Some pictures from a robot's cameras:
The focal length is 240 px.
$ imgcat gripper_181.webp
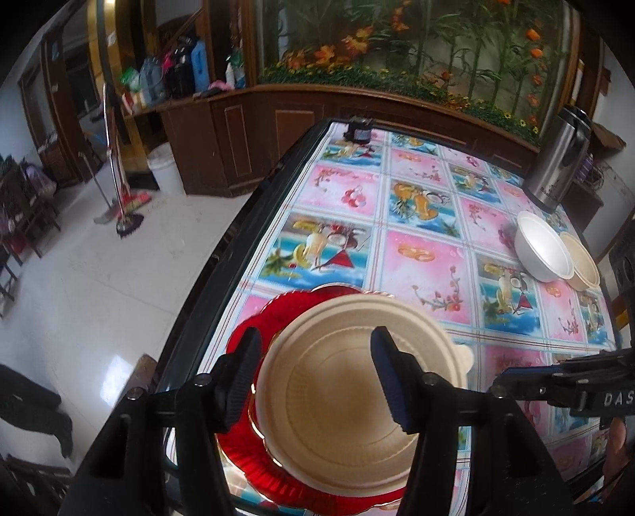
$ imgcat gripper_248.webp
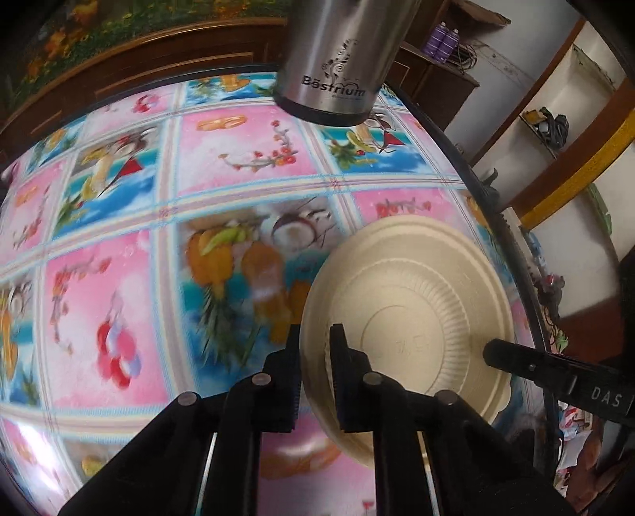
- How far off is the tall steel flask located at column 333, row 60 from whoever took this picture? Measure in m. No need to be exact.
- 0.17m
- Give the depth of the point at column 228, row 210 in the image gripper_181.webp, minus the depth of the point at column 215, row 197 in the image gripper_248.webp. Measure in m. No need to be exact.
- 1.32m
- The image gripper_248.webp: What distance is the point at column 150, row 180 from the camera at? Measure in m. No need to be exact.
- 0.17m
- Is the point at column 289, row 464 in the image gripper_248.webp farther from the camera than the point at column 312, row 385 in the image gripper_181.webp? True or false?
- False
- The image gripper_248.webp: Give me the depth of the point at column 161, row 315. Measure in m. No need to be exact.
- 0.13m
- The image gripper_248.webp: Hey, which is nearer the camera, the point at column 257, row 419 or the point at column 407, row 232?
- The point at column 257, row 419
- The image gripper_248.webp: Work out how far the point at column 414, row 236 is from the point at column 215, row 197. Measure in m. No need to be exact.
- 0.15m
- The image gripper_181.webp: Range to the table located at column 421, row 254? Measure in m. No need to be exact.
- 0.32m
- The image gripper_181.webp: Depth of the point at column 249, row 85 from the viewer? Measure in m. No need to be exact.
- 1.06m
